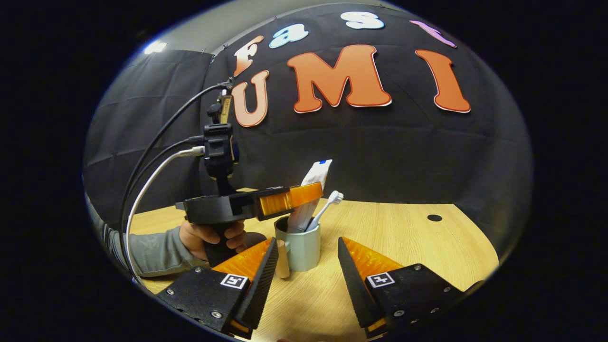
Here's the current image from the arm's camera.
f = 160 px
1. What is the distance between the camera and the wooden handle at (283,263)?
17.2cm.
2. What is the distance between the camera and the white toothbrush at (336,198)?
20.2cm.
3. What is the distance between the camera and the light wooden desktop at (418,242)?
21.8cm.
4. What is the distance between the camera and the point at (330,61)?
39.2cm.
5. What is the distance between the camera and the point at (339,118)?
47.0cm.
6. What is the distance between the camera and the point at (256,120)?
64.0cm.
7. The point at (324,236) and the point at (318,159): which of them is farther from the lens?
The point at (318,159).
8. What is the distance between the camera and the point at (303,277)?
18.1cm.
